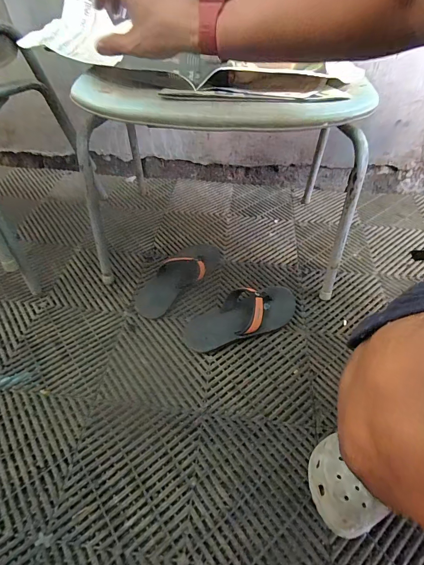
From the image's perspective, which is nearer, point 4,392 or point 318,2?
point 318,2

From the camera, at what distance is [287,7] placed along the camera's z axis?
1.009 ft

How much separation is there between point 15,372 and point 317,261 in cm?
75.3

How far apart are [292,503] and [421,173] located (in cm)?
119.5

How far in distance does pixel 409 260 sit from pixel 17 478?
3.227ft

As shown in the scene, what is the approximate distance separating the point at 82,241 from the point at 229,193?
503 mm

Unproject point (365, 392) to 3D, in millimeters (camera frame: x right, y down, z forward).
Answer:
(93, 67, 187)

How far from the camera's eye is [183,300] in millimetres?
749

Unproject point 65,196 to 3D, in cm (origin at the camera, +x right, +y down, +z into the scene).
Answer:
(-48.6, -28.6, 102.4)

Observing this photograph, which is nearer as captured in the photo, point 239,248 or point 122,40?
point 122,40

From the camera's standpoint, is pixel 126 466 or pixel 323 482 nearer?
pixel 323 482

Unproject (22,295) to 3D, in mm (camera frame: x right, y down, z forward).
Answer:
(-455, 31, 739)

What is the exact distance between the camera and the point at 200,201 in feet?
3.365

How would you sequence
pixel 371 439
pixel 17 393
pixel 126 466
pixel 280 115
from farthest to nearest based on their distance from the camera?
pixel 17 393 → pixel 126 466 → pixel 280 115 → pixel 371 439

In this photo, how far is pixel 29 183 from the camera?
1077 mm

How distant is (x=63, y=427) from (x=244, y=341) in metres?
0.377

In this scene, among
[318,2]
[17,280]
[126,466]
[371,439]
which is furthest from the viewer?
[17,280]

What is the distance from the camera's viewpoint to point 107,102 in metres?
0.438

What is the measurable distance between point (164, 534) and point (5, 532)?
23.1 cm

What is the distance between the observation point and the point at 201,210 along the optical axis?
99.1 centimetres

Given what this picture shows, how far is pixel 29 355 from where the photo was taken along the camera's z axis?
2.079 ft

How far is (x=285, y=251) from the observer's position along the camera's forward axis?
2.851 feet

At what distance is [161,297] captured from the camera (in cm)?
72.5
